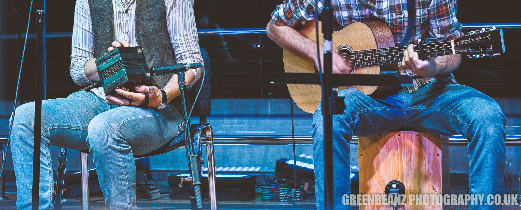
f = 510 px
Which is closest to the camera between the acoustic guitar and the microphone at x=173, y=68?

The microphone.

Distance of point x=435, y=86 from camera < 1 meter?

Nope.

I need the depth offset of the guitar body at x=339, y=42 relative to the black cable at x=188, y=118, please.

0.38 meters.

Give me the depth of the guitar fretboard.

2.12 meters.

How far is point x=104, y=63 from where the picture was taken?

1.97 meters.

Point x=379, y=64 is how far from the camera?

2.18 meters.

Could you work out the distance between the microphone at x=173, y=68 and the guitar body at x=339, y=42?

0.83 meters.

